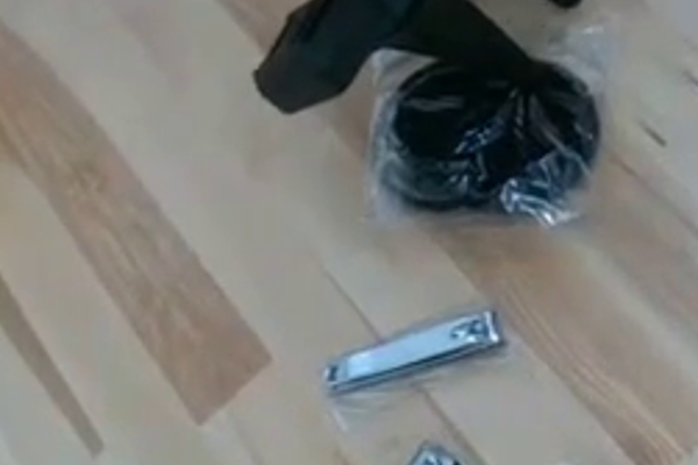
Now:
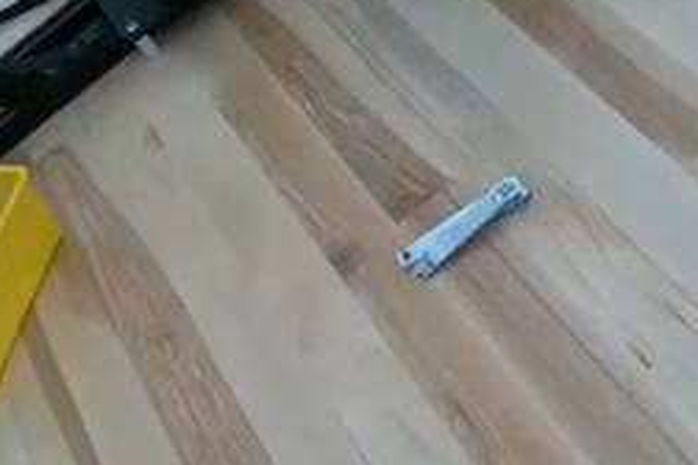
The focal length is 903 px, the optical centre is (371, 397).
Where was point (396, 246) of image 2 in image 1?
hidden
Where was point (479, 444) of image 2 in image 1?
[472, 256]
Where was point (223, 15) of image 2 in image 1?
out of view
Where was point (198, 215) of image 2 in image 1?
[104, 19]
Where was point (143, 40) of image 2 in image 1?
out of view
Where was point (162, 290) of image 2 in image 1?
[73, 115]
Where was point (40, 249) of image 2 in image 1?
out of view
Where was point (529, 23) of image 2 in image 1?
out of view
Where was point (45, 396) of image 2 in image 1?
out of view
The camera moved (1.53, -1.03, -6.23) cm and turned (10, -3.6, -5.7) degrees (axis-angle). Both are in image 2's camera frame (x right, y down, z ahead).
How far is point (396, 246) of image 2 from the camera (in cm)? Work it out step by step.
In image 1: hidden, so can't triangulate
Depth by eye ≈ 51.0 cm
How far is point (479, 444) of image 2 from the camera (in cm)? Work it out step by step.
In image 1: (472, 256)
Lens distortion: small
With the camera's turn undone = (472, 256) rotated by (-10, 3.6, 5.7) degrees = (534, 427)
Disparity in x = 534 − 479 = 55 px
Pixels from centre = 534 − 371 = 163 px
Depth = (focal length × move right − pixels from centre × move ahead) ÷ disparity = (903 × 1.53 − 163 × (-6.23)) ÷ 55 = (1381.59 − (-1015.49)) ÷ 55 = 2397.08 ÷ 55 = 43.6 cm
